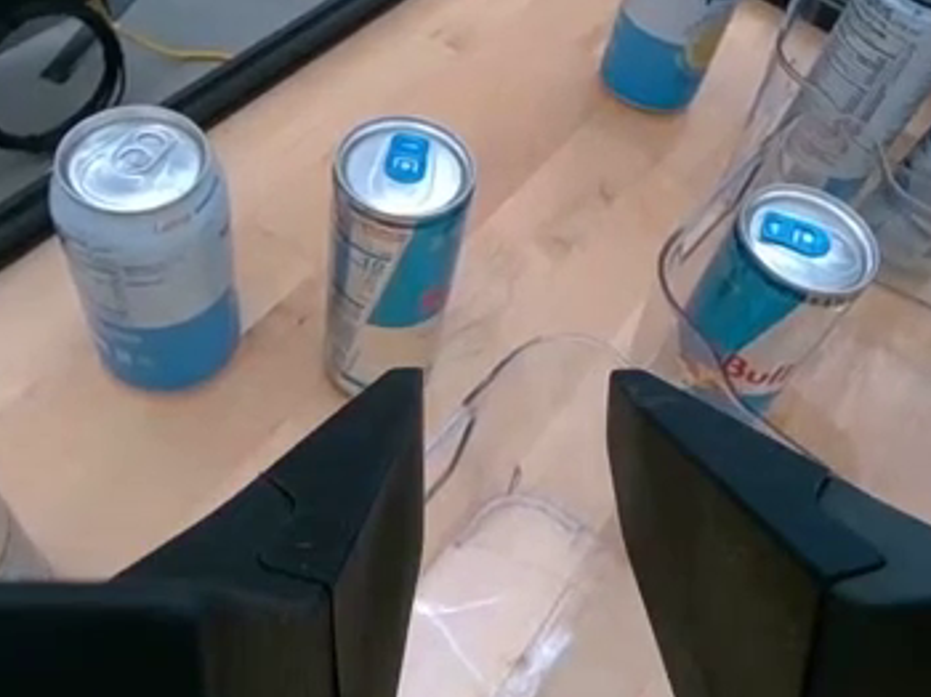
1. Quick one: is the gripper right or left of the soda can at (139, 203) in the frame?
right
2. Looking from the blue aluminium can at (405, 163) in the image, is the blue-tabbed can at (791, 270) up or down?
down
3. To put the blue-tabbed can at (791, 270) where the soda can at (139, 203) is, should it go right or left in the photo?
left
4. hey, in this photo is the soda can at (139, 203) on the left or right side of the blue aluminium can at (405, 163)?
left
